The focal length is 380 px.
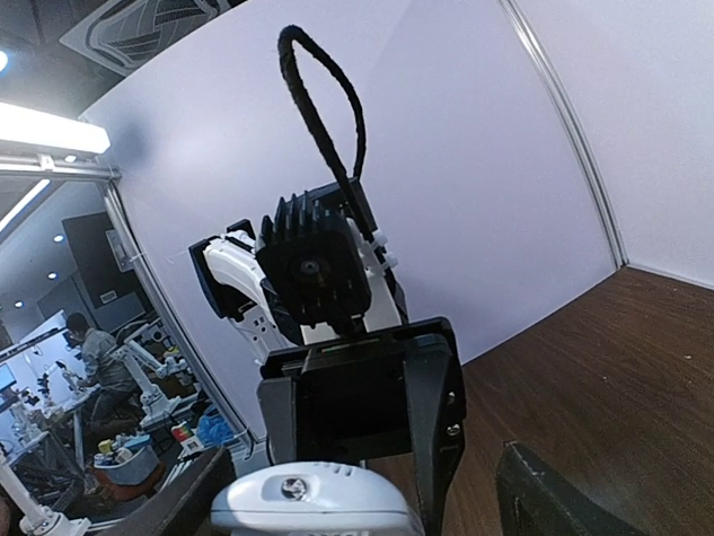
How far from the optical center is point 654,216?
631 mm

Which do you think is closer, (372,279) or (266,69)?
(372,279)

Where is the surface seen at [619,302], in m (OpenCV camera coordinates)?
(0.533, 0.072, 0.649)

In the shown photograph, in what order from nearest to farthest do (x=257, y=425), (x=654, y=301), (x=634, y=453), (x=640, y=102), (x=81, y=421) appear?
(x=634, y=453) < (x=640, y=102) < (x=654, y=301) < (x=257, y=425) < (x=81, y=421)

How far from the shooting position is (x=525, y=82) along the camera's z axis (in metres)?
0.755

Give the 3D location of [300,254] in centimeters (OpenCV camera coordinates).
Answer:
(-2.1, -0.5, 14.3)

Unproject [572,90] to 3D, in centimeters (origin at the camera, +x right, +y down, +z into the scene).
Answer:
(49.2, -40.5, 71.6)

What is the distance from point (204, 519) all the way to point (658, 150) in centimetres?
81.7

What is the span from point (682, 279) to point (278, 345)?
78.5 centimetres

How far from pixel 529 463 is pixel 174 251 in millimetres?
838

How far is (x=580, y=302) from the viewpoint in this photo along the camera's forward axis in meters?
0.738

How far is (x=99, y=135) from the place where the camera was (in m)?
0.613

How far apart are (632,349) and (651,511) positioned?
316 millimetres

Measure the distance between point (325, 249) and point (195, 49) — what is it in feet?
2.739

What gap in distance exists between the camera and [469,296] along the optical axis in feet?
2.677

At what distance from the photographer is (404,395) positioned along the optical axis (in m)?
0.178

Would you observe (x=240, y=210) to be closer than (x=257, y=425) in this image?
Yes

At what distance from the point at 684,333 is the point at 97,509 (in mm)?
3298

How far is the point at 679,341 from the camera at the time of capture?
0.451 metres

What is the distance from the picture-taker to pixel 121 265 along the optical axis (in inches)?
32.85

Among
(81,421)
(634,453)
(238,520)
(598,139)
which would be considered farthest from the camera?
(81,421)

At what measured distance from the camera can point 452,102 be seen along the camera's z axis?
75.8cm
